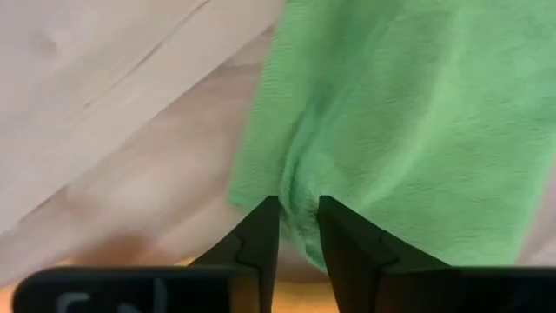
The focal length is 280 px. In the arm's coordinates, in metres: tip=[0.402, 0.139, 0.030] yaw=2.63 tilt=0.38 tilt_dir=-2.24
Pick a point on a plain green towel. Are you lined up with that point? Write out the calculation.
Plain green towel: at (402, 123)
Where the gripper would land: (296, 198)
Gap right in the picture ~ 0.050 m
Gap up in the picture ~ 0.036 m
Picture right, in the arm's axes = (cos(yaw), sin(yaw)) = (cos(2.63), sin(2.63)) = (-0.872, 0.490)
Picture up, in the arm's axes = (-sin(yaw), cos(yaw)) = (-0.490, -0.872)
Move = gap right * picture right + gap up * picture up = 0.050 * (-0.872, 0.490) + 0.036 * (-0.490, -0.872) = (-0.061, -0.007) m
Target = tip + move = (0.402, 0.139) + (-0.061, -0.007) = (0.341, 0.132) m
Distance to move = sqrt((-0.061)**2 + (-0.007)**2) = 0.061 m
Lined up (within 0.02 m)? 0.061 >= 0.02, so no
